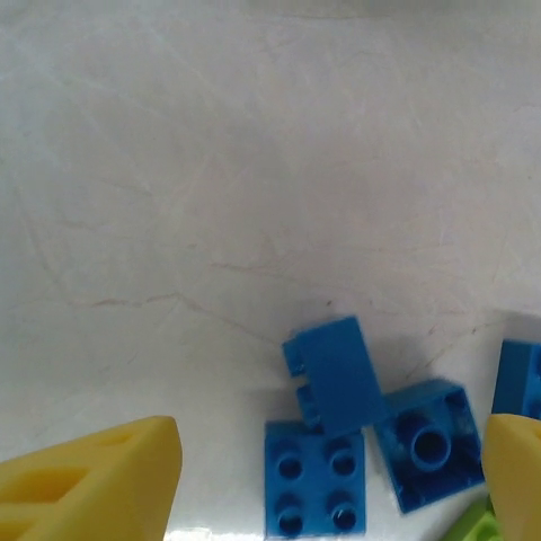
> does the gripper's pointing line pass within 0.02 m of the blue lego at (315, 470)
No
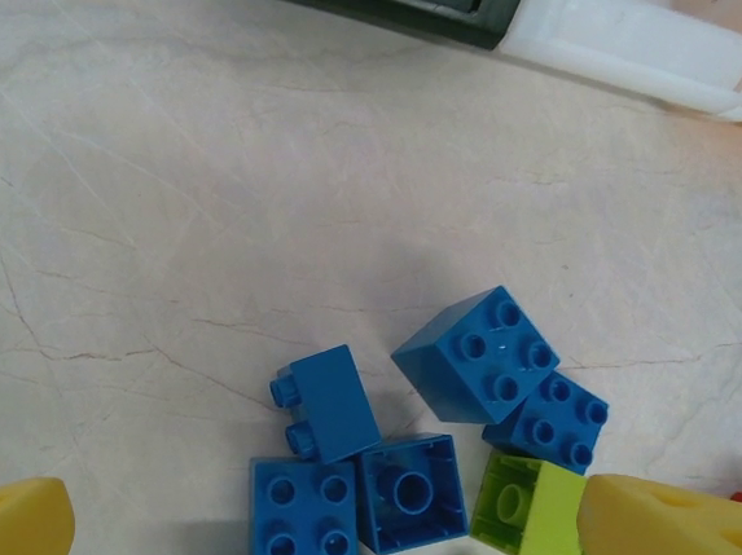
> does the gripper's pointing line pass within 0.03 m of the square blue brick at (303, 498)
No
